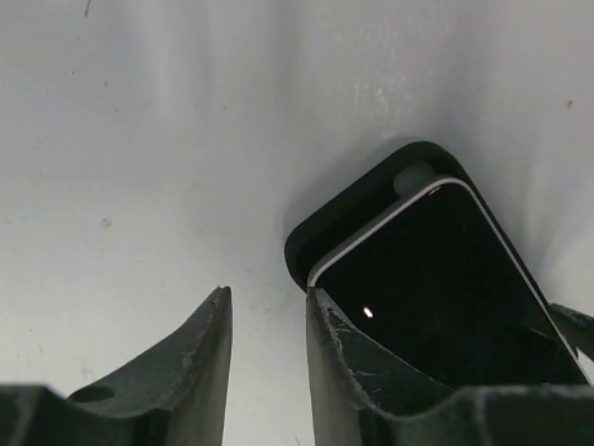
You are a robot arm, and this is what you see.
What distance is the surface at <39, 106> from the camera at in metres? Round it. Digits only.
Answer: 0.16
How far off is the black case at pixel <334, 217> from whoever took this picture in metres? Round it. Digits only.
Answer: 0.19
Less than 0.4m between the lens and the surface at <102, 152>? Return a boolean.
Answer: True
